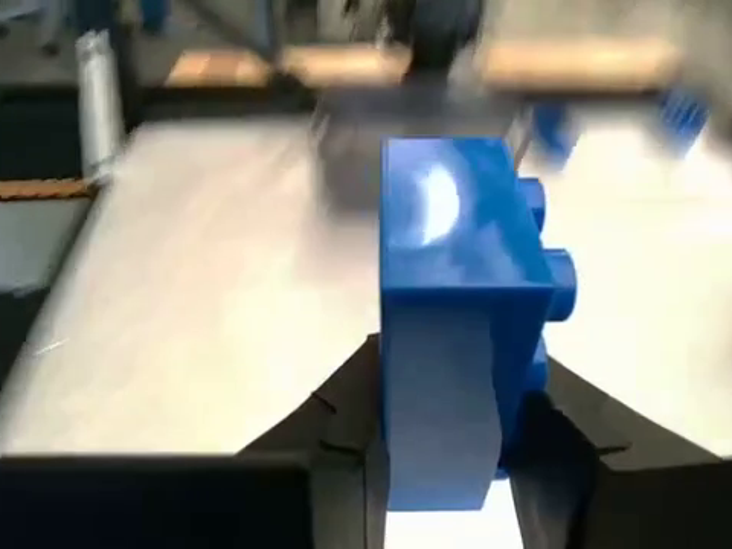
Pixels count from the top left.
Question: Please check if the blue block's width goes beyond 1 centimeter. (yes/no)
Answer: yes

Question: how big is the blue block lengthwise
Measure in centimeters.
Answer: About 7 centimeters.

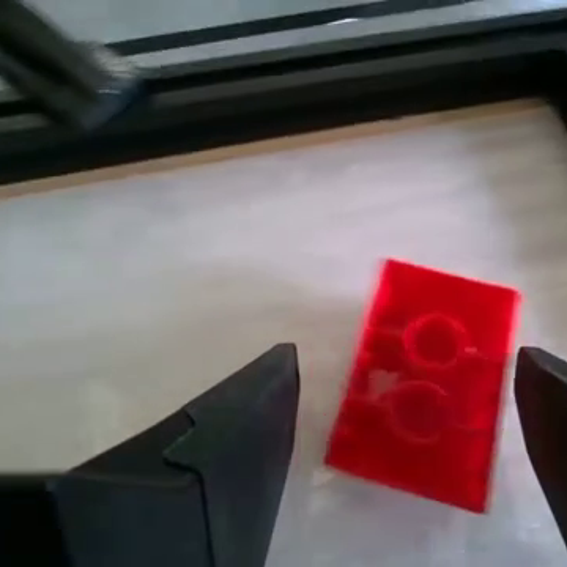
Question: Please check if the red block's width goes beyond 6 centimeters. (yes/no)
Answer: no

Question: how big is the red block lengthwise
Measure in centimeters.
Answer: About 5 centimeters.

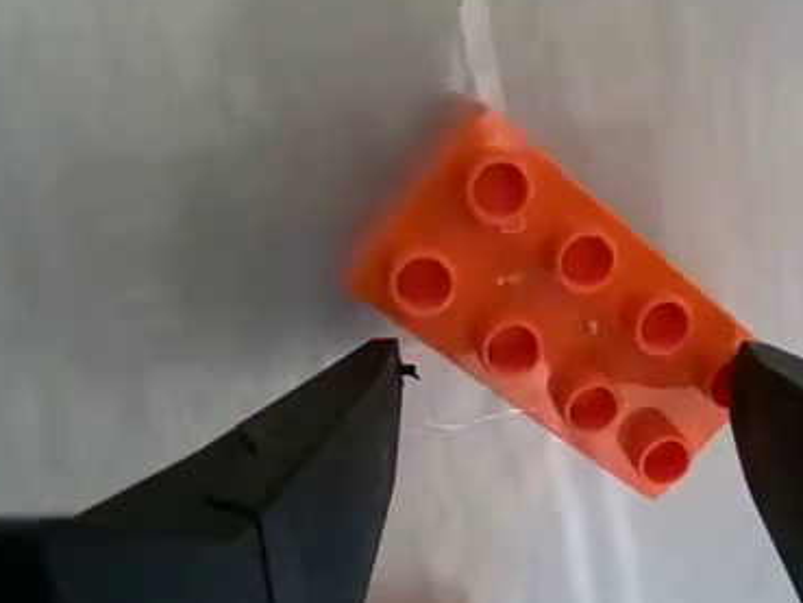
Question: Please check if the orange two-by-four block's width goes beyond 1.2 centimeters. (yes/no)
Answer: yes

